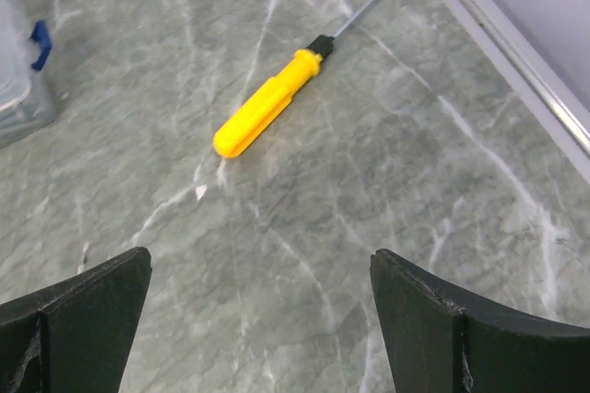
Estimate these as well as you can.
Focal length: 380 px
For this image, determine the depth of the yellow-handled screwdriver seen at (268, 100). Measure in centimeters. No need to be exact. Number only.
23
